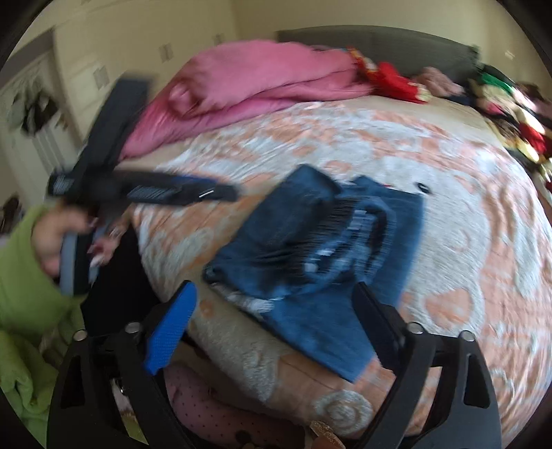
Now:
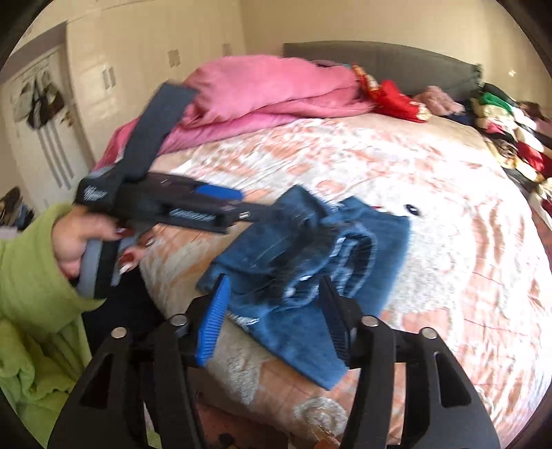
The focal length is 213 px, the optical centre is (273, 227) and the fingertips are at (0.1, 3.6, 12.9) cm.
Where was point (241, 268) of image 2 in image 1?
[250, 252]
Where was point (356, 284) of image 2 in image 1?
[376, 261]
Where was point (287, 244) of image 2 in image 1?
[300, 221]
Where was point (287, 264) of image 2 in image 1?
[302, 243]
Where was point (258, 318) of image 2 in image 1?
[273, 306]
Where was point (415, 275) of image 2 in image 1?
[433, 254]
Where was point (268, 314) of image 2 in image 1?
[283, 301]
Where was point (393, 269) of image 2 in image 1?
[410, 248]
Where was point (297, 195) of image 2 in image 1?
[306, 174]
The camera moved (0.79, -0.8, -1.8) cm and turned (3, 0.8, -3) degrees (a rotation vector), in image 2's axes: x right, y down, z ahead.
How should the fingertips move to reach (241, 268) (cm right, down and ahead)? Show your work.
Same point in image 1: (250, 252)
Lens distortion: small
Without the rotation = (250, 252) rotated by (-3, -0.8, 3) degrees = (245, 262)
Shift in y = 262 - 268 = -6 px, too small to triangulate
Estimated depth ~ 22.0 cm
Right of the camera = (x - centre x) * depth / focal length = (241 - 273) * 22.0 / 213 = -3.3 cm
Down from the camera = (y - centre y) * depth / focal length = (268 - 227) * 22.0 / 213 = 4.2 cm
Offset = (right, down, depth) - fingertips = (-3.3, 4.2, 22.0) - (0.1, 3.6, 12.9) = (-3.4, 0.6, 9.1) cm
Would closing now pinch that exact spot? no
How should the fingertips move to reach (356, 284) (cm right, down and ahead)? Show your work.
Same point in image 1: (376, 261)
Lens distortion: too large to triangulate
Estimated depth ~ 20.3 cm
Right of the camera ~ 8.5 cm
Down from the camera ~ 5.8 cm
Offset = (right, down, depth) - fingertips = (8.5, 5.8, 20.3) - (0.1, 3.6, 12.9) = (8.4, 2.2, 7.4) cm
Would closing now pinch that exact spot? no
